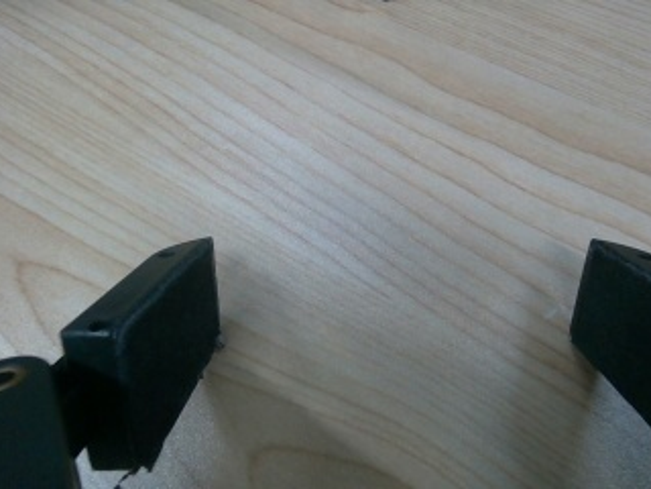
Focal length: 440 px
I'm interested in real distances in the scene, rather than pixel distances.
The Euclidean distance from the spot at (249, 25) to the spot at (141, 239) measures 9 centimetres.
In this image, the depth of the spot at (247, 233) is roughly 12 centimetres.
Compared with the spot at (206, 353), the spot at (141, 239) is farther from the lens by 2 centimetres.
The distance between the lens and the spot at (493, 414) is 9 centimetres.
